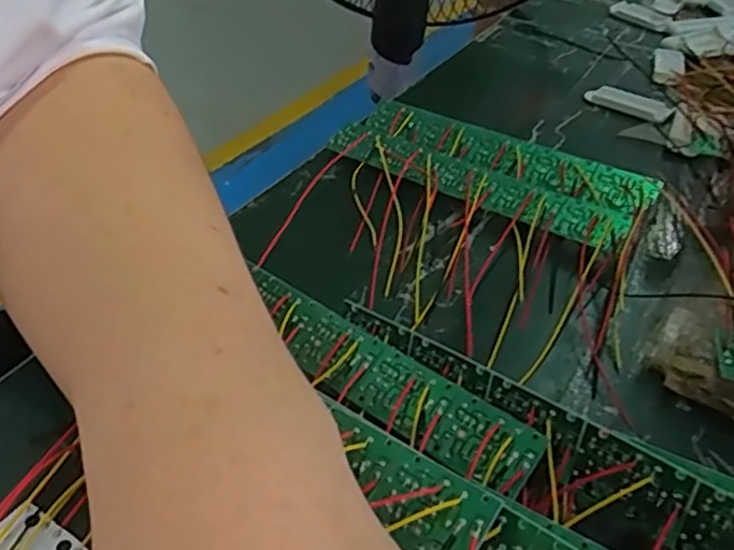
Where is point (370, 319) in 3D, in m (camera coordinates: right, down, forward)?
(0.001, 0.018, 0.278)

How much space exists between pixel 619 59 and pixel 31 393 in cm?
49.0

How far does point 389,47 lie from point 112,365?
27.48 inches

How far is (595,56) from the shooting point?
0.552 metres

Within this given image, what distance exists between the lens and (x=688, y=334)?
0.289m

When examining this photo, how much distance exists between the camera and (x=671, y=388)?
280 mm

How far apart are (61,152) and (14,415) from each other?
0.103 meters

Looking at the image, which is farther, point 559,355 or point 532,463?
point 559,355

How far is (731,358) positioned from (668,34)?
1.297 feet

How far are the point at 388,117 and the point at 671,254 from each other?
0.183 meters

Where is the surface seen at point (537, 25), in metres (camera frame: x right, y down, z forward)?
(0.147, -0.215, 0.608)

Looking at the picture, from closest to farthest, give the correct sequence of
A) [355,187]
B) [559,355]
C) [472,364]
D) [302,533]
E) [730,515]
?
[302,533] < [730,515] < [472,364] < [559,355] < [355,187]

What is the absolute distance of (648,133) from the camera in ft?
1.477

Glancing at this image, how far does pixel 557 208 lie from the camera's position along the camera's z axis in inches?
14.19

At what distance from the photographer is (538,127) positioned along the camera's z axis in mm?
463

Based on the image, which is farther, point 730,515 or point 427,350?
point 427,350

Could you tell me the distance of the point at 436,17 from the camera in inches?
26.32

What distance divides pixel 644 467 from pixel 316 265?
171 millimetres

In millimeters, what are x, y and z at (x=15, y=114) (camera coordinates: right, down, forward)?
(-134, -61, 259)

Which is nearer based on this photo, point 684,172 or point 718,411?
point 718,411

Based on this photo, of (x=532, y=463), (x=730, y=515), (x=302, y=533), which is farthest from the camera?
(x=532, y=463)

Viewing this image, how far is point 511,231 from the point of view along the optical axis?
35.5 centimetres

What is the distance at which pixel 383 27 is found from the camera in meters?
0.782
